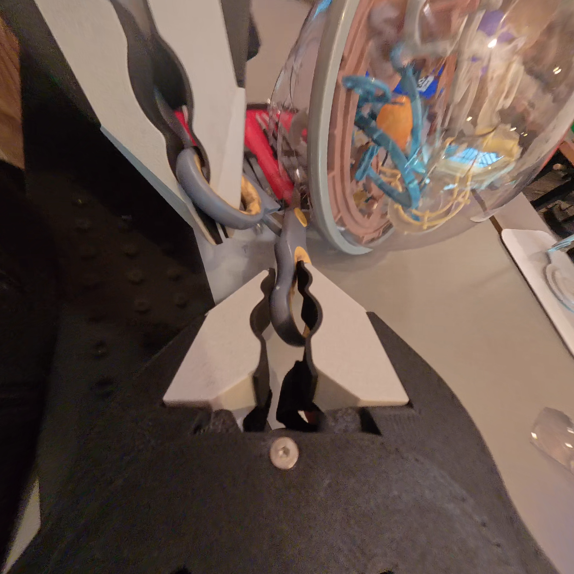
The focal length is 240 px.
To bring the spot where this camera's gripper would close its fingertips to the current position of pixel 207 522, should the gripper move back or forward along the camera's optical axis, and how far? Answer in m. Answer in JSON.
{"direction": "back", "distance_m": 0.112}

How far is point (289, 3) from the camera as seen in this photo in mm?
508

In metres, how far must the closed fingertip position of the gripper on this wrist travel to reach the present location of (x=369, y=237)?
0.07

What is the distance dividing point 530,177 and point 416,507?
20.8 cm

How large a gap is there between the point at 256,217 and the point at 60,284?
0.13 m

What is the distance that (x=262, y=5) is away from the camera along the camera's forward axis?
1.509 ft

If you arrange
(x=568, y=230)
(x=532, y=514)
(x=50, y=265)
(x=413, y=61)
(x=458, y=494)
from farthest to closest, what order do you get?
(x=568, y=230), (x=532, y=514), (x=50, y=265), (x=413, y=61), (x=458, y=494)

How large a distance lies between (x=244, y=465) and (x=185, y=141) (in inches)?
5.10

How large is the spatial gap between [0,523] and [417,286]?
34.2cm

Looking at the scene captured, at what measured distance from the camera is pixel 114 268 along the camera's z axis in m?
0.16

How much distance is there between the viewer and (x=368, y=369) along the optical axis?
0.07m

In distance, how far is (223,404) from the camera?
0.209 feet

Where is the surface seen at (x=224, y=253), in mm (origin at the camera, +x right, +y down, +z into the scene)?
(-56, -31, 217)

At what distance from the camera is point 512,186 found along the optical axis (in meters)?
0.15

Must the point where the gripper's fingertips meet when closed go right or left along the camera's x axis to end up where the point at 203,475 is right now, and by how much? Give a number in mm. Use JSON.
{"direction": "left", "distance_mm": 17}

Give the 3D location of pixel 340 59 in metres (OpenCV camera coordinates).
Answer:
(0.024, -0.104, 0.110)

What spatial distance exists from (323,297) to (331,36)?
4.65 inches

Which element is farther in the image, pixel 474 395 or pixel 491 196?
pixel 474 395

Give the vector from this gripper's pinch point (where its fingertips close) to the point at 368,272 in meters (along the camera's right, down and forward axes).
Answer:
(0.090, -0.001, 0.114)

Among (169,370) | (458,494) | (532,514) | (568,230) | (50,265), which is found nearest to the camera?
(458,494)

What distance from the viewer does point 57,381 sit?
12.5 centimetres

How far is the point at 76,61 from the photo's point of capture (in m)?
0.09

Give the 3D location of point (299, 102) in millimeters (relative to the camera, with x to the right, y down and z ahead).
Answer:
(7, -113, 148)

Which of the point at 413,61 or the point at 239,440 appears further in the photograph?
the point at 413,61

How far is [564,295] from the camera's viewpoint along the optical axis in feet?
1.20

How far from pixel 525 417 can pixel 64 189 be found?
0.47m
